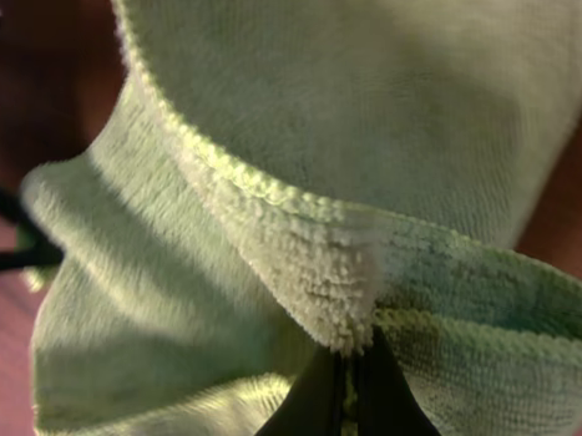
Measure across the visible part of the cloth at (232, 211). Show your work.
Real size ~ 22.4 cm
Opposite edges: (30, 211), (530, 211)
Size in pixels = 530 - 30 = 500 px
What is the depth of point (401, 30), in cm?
16.1
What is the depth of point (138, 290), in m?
0.181
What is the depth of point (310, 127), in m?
0.162
